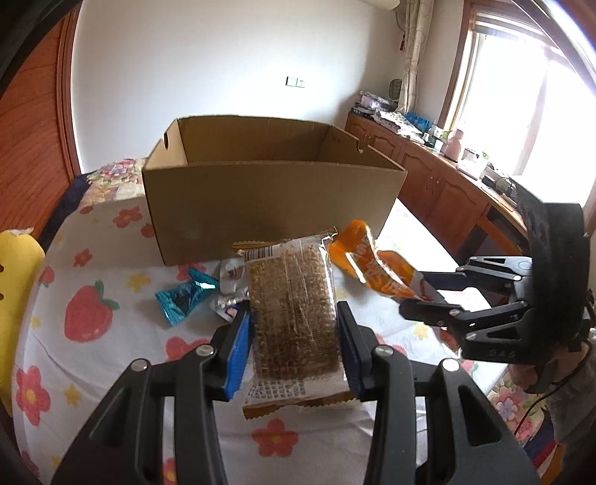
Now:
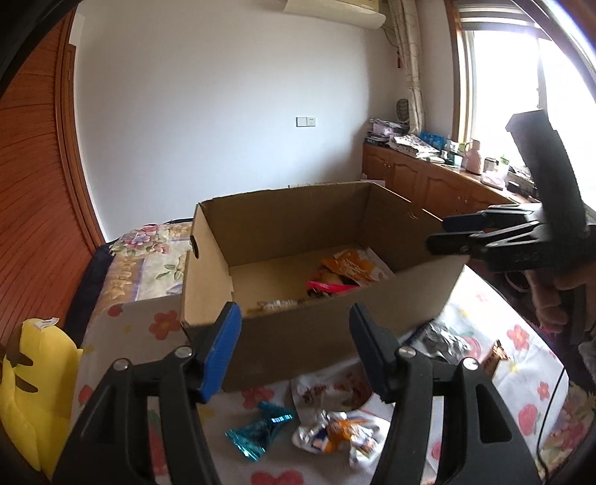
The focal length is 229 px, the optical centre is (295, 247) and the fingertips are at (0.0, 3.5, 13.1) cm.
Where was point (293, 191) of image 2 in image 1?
[255, 119]
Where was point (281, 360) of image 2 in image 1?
[214, 226]
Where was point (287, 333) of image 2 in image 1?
[222, 190]
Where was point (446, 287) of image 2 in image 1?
[379, 208]
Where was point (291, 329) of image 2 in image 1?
[225, 186]
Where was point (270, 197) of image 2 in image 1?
[235, 121]
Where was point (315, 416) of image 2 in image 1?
[234, 287]
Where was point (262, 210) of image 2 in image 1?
[226, 130]
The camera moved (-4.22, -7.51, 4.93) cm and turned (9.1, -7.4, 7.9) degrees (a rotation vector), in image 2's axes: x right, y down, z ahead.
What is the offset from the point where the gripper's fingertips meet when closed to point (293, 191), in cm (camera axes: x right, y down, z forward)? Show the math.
Same point in image 1: (255, 119)
Lens distortion: too large to triangulate
Estimated depth ≈ 35.7 cm
Right of the camera ≈ -0.4 cm
Down from the camera ≈ -8.9 cm
Offset = (right, down, depth) - fingertips = (-0.4, -8.9, 35.7) - (0.0, 3.5, 13.1) = (-0.4, -12.4, 22.6) cm
Would closing now pinch that exact spot? no
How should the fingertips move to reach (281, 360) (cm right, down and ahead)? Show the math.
Same point in image 1: (214, 226)
Lens distortion: too large to triangulate
Estimated depth ≈ 18.4 cm
Right of the camera ≈ -1.3 cm
Down from the camera ≈ 10.0 cm
Offset = (right, down, depth) - fingertips = (-1.3, 10.0, 18.4) - (0.0, 3.5, 13.1) = (-1.3, 6.5, 5.3) cm
Would closing now pinch that exact spot? no
